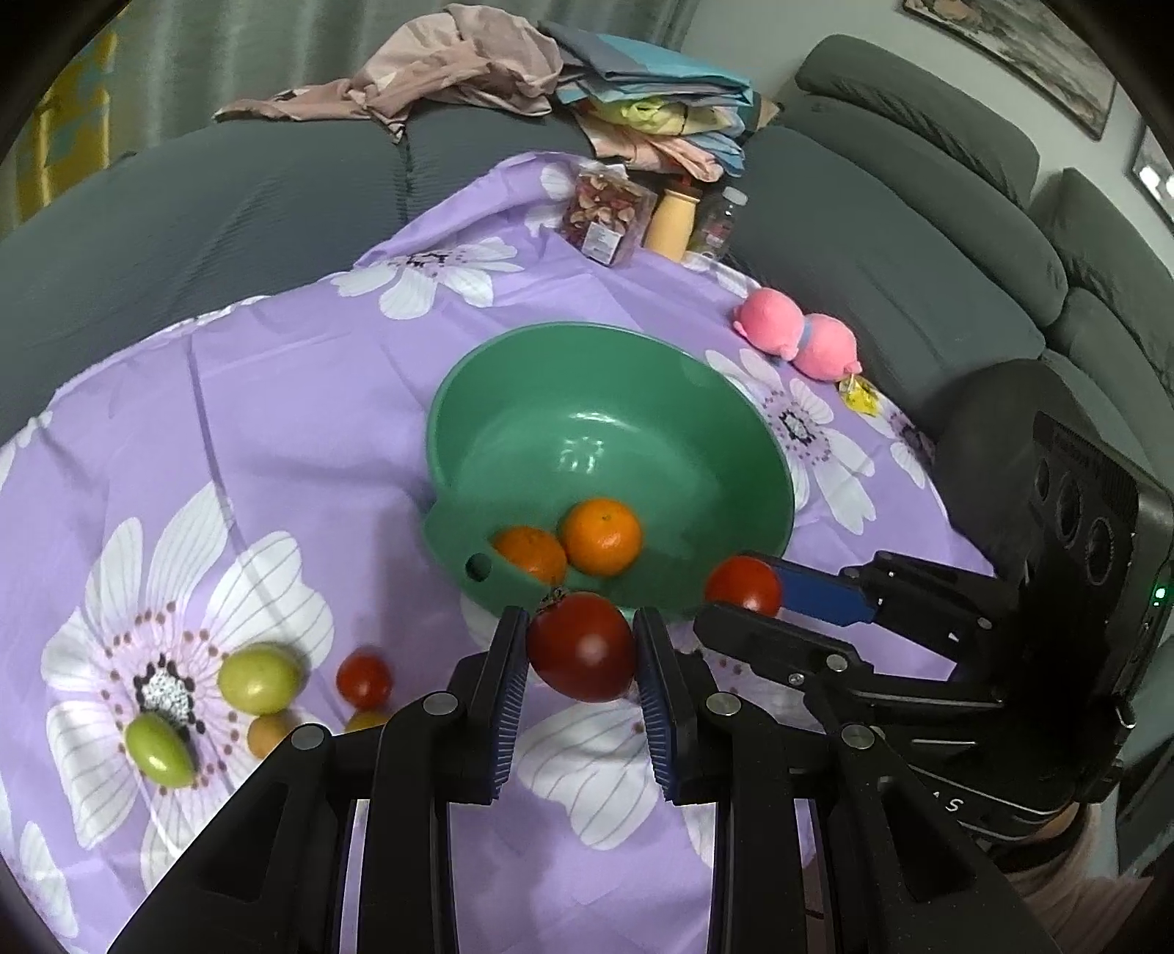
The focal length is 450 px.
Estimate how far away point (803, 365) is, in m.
0.53
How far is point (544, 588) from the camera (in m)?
0.17
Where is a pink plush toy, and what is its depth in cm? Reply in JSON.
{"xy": [795, 335], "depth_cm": 49.8}
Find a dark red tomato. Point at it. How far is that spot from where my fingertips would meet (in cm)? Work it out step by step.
Where the fingertips would meet: at (584, 620), depth ≈ 13.1 cm
Dark red tomato: at (579, 646), depth ≈ 10.5 cm
Ahead = object depth - fingertip depth = 10.5 - 13.1 = -2.6 cm
Right of the fingertips ≈ -0.1 cm
Down from the fingertips ≈ 0.0 cm
Distance = √(ahead² + right² + down²) = √((-2.6)² + (-0.1)² + 0.0²) = 2.6 cm
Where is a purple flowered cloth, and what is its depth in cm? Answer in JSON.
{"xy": [293, 410], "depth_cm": 28.0}
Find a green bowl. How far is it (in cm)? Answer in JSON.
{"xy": [513, 382], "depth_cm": 28.4}
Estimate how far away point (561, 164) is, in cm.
47.3
